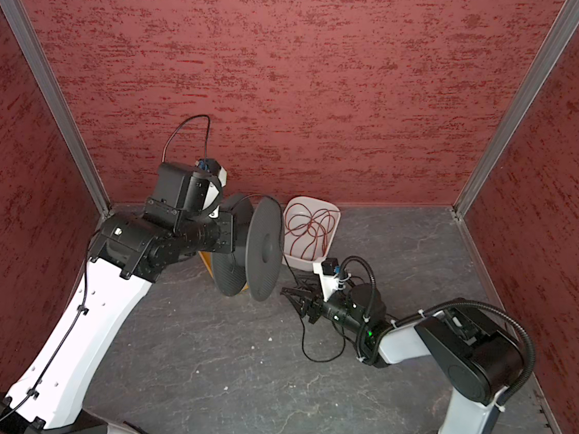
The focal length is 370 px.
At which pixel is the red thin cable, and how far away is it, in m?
(317, 222), 1.178 m
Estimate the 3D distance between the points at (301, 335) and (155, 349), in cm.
36.7
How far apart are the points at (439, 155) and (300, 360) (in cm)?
72.2
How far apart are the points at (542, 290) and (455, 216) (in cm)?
39.8
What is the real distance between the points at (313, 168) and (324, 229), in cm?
19.0
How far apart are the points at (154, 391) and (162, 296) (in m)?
0.259
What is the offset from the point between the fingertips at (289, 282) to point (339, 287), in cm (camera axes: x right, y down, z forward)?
10.3, 0.2, -8.1
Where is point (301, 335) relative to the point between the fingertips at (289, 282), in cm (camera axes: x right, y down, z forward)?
3.4, 14.3, 6.7
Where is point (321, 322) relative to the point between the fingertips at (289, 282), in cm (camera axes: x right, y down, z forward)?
8.9, 11.6, 8.8
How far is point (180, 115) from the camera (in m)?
1.010
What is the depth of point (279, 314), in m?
0.992
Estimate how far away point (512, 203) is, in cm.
102.5
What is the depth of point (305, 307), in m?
0.818
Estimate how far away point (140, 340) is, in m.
0.948
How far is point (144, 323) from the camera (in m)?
0.971
